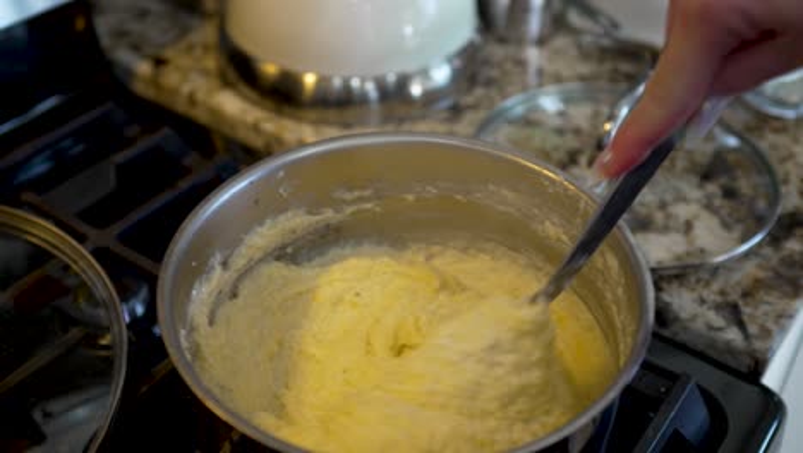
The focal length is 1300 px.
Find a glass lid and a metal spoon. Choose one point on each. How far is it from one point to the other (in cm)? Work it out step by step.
Glass lid: at (676, 198), depth: about 76.0 cm
Metal spoon: at (606, 218), depth: about 58.7 cm
Difference across the image: about 7.0 cm
Depth difference = 76.0 - 58.7 = 17.3 cm
Straight-line distance = sqrt(difference across the image^2 + depth difference^2) = sqrt(7.0^2 + 17.3^2) = 18.7 cm
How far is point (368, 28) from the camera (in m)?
0.769
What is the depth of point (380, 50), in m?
0.781
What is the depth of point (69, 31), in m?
0.817
